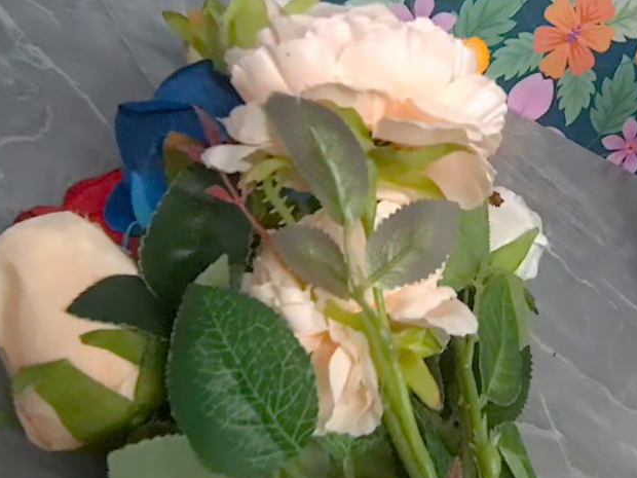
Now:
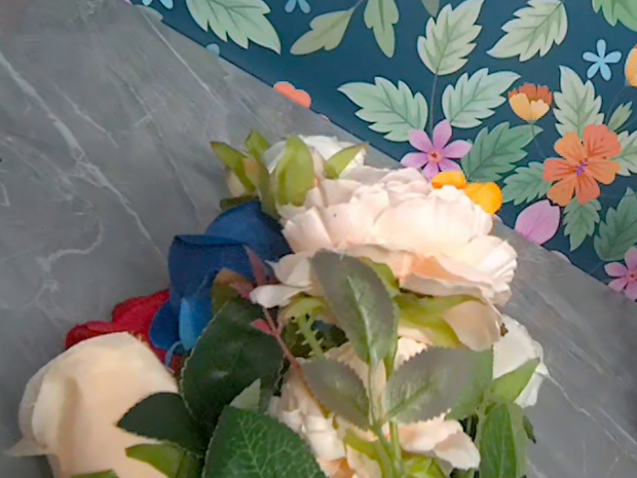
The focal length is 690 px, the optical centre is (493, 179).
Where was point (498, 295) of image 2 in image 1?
[487, 141]
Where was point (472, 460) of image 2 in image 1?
[468, 327]
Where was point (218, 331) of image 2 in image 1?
[175, 204]
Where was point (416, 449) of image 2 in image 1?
[406, 318]
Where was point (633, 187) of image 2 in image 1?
[629, 54]
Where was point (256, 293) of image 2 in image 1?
[209, 155]
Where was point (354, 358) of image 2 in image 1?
[328, 222]
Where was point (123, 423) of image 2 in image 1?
[75, 308]
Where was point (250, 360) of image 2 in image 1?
[215, 235]
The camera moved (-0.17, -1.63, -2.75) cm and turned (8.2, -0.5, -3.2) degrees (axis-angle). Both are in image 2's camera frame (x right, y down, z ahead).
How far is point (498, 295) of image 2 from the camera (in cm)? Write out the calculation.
In image 1: (487, 141)
Lens distortion: small, but non-square pixels can throw off triangulation
Estimated depth ≈ 20.3 cm
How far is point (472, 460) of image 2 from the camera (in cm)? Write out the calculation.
In image 1: (468, 327)
Lens distortion: small, but non-square pixels can throw off triangulation
Estimated depth ≈ 22.0 cm
